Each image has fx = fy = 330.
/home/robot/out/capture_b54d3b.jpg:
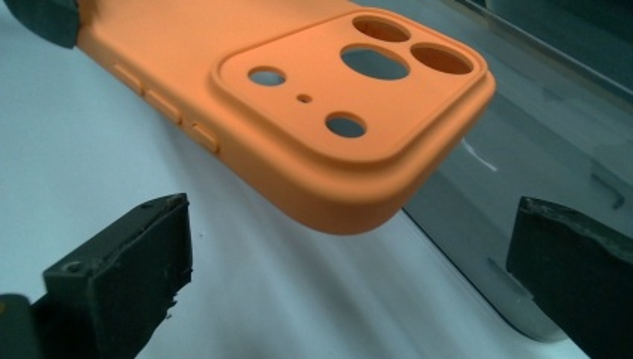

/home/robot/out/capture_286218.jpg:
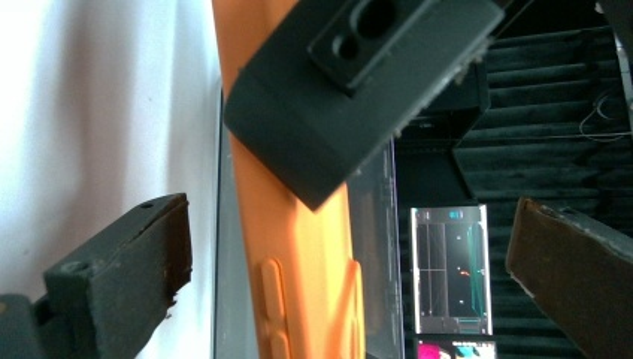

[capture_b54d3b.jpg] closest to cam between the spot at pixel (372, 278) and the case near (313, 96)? The case near (313, 96) is nearer the lens.
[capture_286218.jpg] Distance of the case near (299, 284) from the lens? That's 2.5 inches.
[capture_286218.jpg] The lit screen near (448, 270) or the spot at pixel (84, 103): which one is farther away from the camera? Farther: the lit screen near (448, 270)
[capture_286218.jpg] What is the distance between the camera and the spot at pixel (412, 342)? It's about 60.4 inches away.
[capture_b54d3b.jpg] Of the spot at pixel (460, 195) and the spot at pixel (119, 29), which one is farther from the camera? The spot at pixel (460, 195).
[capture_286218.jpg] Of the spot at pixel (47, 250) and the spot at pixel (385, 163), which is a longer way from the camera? I'd go with the spot at pixel (385, 163).
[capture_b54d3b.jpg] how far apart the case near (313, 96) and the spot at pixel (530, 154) The distance is about 8.3 inches.
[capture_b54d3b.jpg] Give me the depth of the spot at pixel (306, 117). It's roughly 2.6 inches from the lens.
